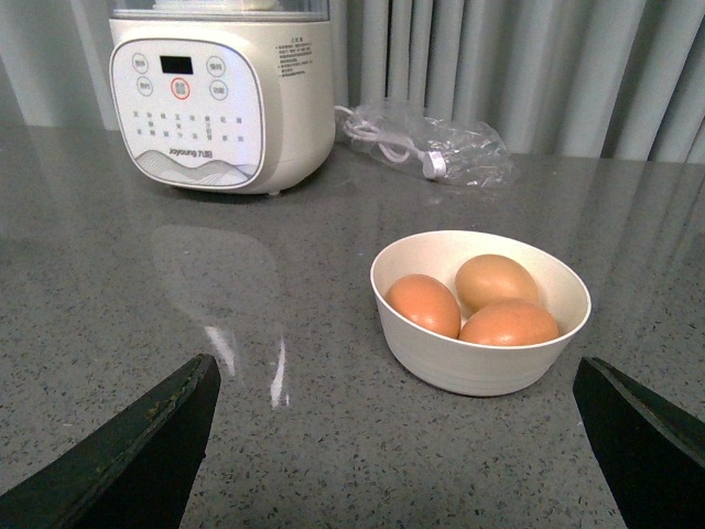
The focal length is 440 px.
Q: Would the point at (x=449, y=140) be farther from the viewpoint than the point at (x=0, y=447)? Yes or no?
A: Yes
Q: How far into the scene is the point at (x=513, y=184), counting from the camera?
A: 52 centimeters
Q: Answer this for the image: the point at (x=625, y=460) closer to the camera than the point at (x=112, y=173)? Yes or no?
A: Yes
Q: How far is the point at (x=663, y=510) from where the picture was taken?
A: 8 centimeters
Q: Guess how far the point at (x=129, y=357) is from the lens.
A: 25 centimeters
